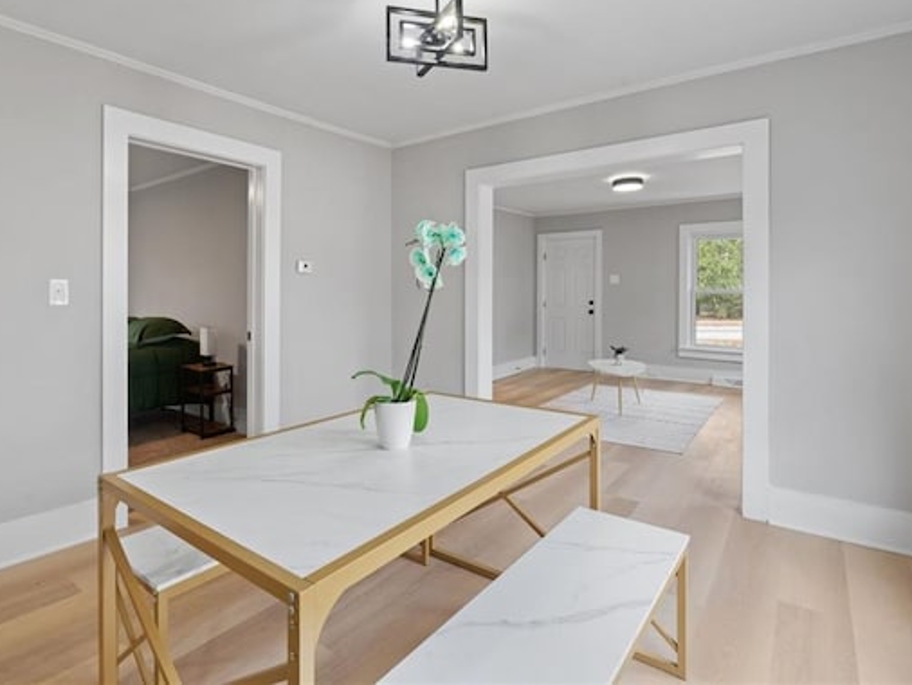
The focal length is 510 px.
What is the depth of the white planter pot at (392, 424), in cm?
149.4
